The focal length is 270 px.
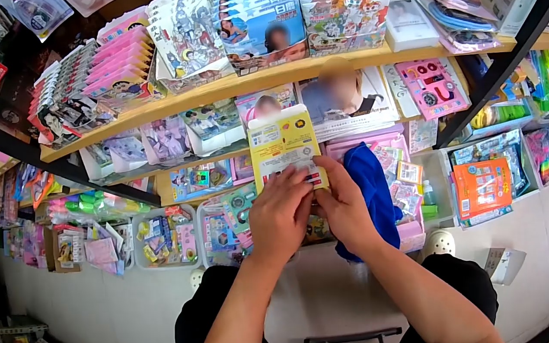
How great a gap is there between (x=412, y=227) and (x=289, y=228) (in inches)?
14.42

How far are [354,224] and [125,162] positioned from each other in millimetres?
511

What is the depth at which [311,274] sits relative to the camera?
2.483 ft

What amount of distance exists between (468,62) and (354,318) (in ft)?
2.628

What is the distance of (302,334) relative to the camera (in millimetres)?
752

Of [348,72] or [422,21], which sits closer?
[422,21]

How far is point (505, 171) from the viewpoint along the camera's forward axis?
586 mm

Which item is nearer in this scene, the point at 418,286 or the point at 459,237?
the point at 418,286

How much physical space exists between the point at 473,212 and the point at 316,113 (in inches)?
22.06

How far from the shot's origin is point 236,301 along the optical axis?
311 mm

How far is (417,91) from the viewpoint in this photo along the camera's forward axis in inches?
17.62

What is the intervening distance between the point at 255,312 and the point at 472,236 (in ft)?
2.629

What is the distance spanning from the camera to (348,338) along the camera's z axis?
688 millimetres

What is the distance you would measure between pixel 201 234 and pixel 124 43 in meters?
0.649

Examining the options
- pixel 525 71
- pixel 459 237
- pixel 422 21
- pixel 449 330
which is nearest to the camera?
pixel 449 330

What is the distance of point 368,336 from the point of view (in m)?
0.685

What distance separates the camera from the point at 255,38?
0.251m

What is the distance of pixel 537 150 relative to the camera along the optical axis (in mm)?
578

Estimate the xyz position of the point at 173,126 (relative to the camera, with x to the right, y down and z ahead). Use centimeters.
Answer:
(-19.6, -8.4, 48.2)

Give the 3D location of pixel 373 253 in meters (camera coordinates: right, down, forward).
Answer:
(0.116, 0.100, 0.294)

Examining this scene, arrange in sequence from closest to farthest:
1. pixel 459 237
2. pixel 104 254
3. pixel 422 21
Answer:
pixel 422 21, pixel 459 237, pixel 104 254

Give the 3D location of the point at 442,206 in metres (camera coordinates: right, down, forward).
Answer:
(0.528, 0.120, 0.720)

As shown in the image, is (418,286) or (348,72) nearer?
(418,286)
